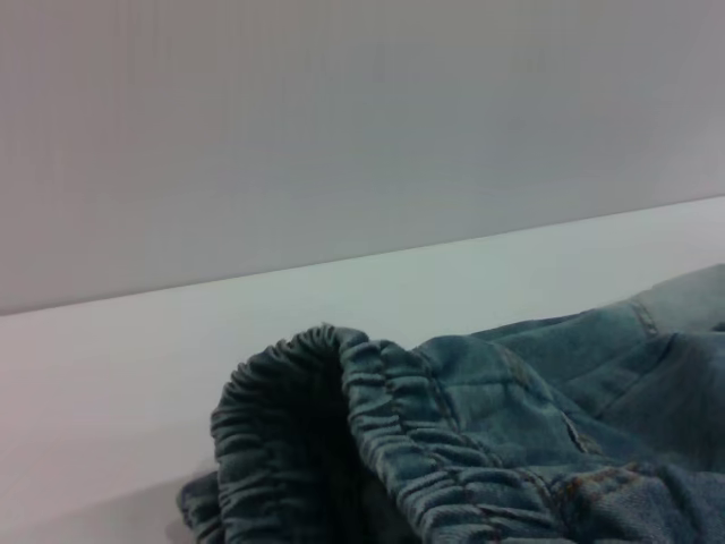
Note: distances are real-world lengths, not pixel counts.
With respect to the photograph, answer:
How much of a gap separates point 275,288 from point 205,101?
0.115m

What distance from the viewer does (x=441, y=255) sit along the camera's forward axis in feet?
1.547

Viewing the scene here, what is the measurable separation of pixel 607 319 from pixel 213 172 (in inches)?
8.99

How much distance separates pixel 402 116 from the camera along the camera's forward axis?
0.412 m

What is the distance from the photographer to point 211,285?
40.1 centimetres

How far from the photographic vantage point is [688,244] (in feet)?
1.784

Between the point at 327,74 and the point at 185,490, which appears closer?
the point at 185,490

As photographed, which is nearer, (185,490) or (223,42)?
(185,490)

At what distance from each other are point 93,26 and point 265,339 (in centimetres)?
16.6

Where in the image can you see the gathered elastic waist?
(374, 431)

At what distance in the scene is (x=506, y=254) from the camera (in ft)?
1.595

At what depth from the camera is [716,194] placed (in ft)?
2.144

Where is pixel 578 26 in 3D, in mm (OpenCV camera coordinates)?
(144, -160, 448)

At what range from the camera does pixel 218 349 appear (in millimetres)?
346

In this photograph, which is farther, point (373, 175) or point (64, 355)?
point (373, 175)

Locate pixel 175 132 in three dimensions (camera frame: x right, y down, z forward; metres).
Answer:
(-0.090, -0.072, 0.347)

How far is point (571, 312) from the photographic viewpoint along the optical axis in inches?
16.66

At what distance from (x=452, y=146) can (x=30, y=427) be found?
292 millimetres
